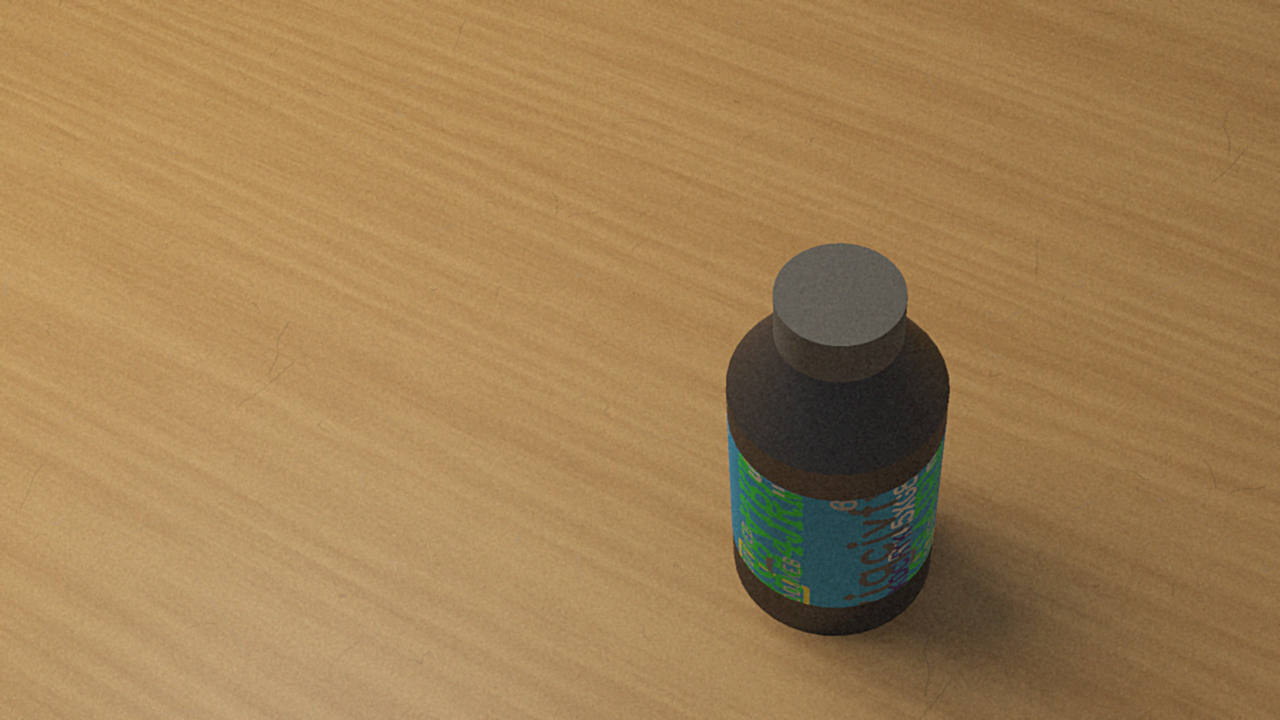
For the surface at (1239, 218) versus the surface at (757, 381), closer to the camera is the surface at (757, 381).
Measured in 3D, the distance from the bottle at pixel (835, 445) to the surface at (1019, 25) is 25cm.
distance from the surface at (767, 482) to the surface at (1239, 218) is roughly 21cm
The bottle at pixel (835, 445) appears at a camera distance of 40cm.
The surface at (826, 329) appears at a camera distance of 39cm.
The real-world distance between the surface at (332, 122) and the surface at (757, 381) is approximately 24cm.
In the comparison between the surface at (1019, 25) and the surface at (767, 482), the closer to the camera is the surface at (767, 482).
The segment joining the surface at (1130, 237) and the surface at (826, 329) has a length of 19cm.
